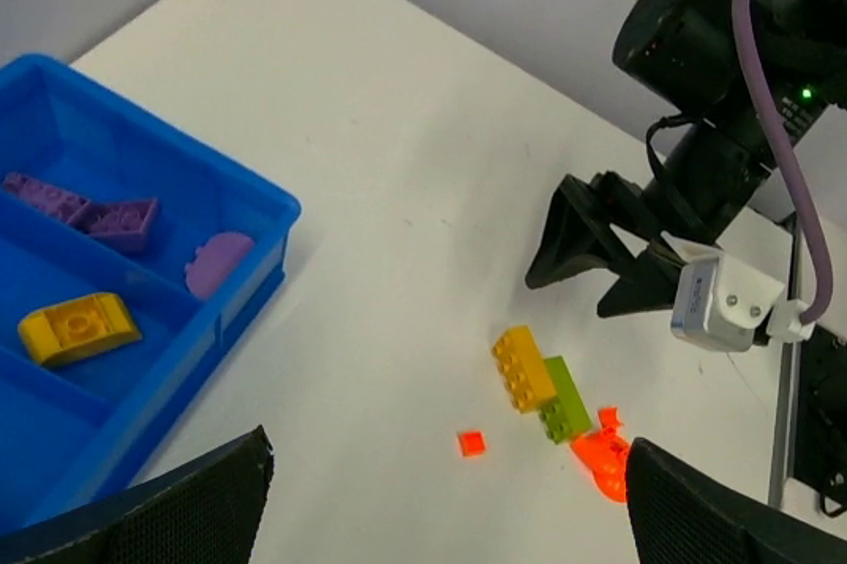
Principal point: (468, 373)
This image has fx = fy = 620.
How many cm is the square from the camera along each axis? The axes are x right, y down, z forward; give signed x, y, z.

(0.0, 5.2, 46.6)

